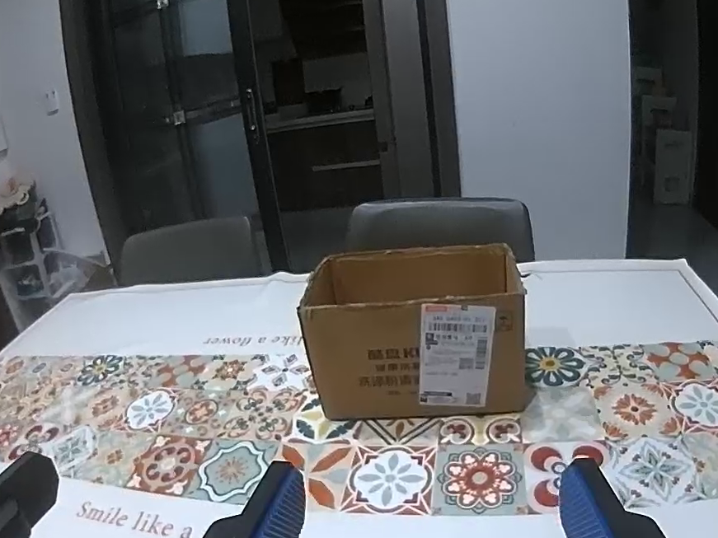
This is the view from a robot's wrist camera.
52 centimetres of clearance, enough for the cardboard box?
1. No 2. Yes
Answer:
2. Yes
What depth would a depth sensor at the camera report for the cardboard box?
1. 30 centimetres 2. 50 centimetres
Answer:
2. 50 centimetres
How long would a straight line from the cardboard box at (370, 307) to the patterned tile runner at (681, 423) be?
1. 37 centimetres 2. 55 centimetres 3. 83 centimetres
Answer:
1. 37 centimetres
